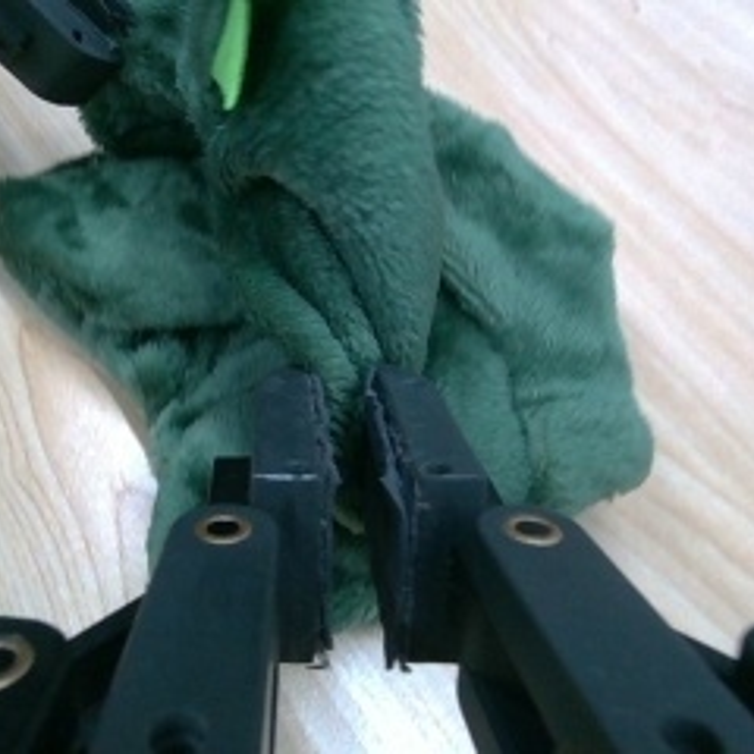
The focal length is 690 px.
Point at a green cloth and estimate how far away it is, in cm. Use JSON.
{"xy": [322, 227], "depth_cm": 10.8}
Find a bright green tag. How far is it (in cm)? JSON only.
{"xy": [234, 70], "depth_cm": 11.1}
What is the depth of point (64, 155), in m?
0.219
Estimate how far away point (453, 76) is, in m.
0.255
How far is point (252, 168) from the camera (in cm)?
11.1
